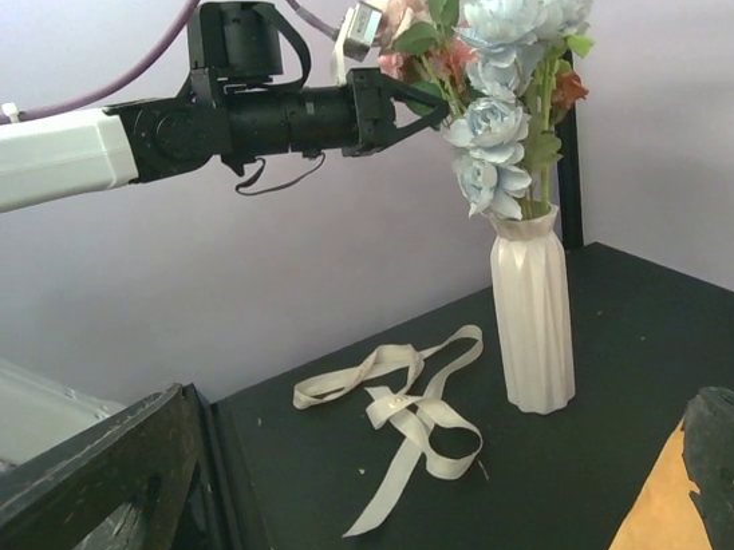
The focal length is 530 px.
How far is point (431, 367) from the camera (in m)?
0.72
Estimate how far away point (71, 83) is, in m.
0.62
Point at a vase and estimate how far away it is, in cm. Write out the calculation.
Pixel: (528, 254)
Edges: (497, 315), (570, 308)
Span in pixels = √((570 − 497)² + (315 − 308)²) = 73 px
Real span ≈ 8.0 cm
Depth = focal length × real span / span in pixels = 530 × 8.0 / 73 = 58.1 cm
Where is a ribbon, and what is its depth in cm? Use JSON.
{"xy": [323, 388], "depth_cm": 70.7}
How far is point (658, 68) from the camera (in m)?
0.77
